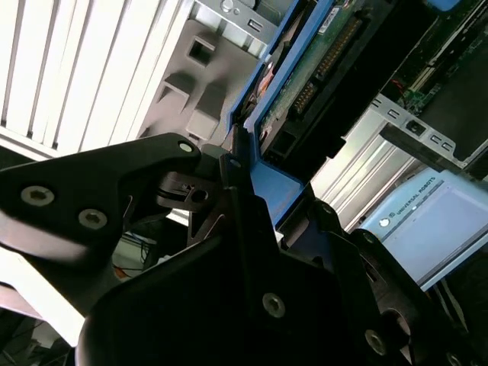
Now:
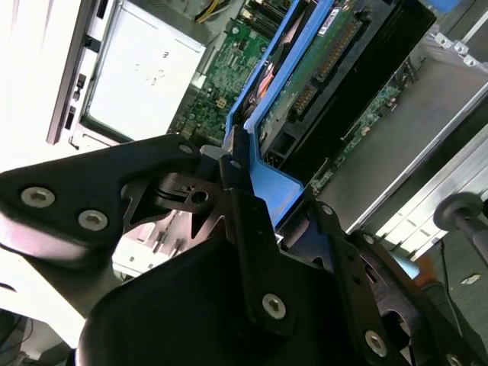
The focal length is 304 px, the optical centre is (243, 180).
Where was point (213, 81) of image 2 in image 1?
out of view
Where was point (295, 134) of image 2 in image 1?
moved
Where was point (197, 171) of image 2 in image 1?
on the gripper
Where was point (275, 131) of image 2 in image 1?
moved
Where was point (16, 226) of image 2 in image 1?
on the gripper
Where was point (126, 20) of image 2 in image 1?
out of view
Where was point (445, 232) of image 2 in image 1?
out of view
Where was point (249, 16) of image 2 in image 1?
out of view
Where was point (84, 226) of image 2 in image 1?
on the gripper
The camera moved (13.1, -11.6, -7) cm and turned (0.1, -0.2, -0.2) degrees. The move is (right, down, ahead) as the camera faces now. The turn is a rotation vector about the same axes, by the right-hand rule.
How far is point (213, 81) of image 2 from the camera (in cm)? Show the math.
Match in image 1: out of view, so can't triangulate
Depth: about 41.6 cm
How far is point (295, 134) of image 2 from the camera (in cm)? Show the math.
Match in image 1: it moved, so can't triangulate
Depth: about 13.9 cm
